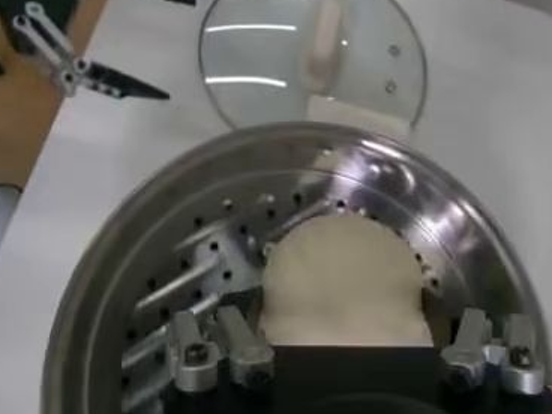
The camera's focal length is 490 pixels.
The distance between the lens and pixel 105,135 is 54cm.
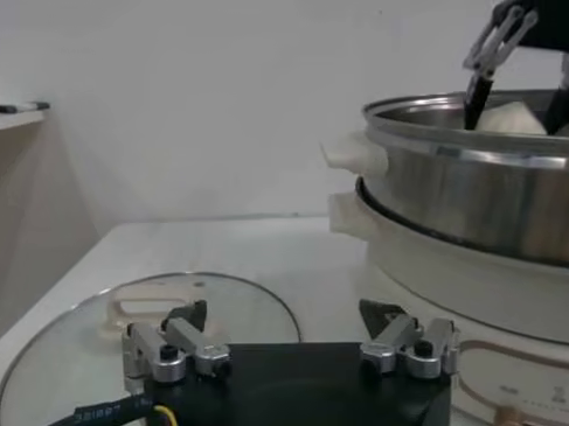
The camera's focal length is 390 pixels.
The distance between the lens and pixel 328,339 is 40cm.
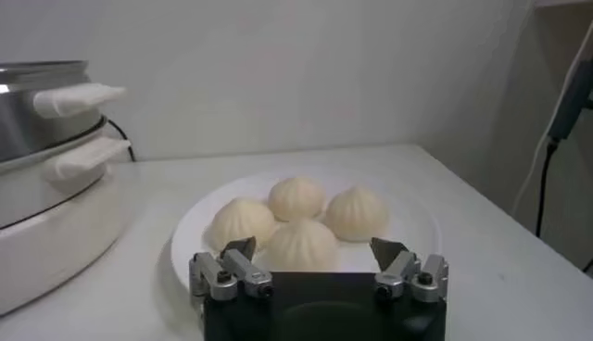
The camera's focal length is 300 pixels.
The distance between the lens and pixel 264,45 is 60cm.
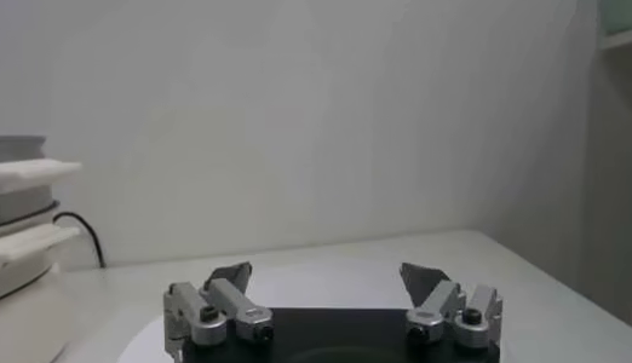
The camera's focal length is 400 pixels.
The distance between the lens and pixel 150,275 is 62cm.
